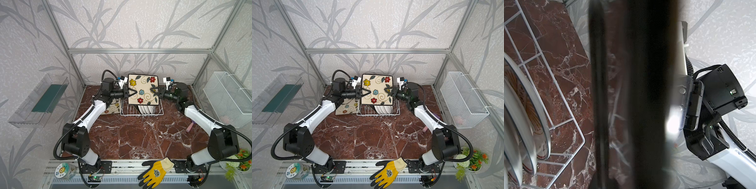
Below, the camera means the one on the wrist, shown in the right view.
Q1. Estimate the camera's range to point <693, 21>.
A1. Roughly 65.4 centimeters.

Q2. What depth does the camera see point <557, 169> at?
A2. Roughly 40.8 centimeters.

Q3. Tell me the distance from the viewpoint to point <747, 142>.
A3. Roughly 74.6 centimeters.

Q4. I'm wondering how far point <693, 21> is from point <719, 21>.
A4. Roughly 9.1 centimeters.

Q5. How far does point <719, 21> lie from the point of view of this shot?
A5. Roughly 63.6 centimeters.

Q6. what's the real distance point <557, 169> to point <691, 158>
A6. Roughly 63.5 centimeters.

